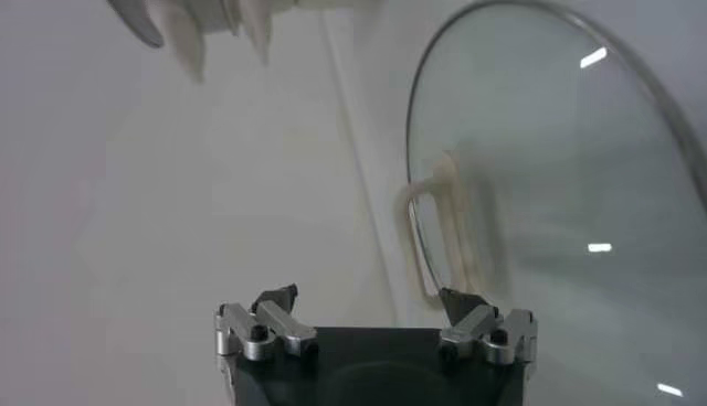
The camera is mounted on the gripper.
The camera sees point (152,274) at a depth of 56.9 cm.
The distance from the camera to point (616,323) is 18.4 cm.
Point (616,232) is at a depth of 17.0 cm.
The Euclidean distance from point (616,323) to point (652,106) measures 11.0 cm.
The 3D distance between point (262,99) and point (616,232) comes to 55.1 cm.
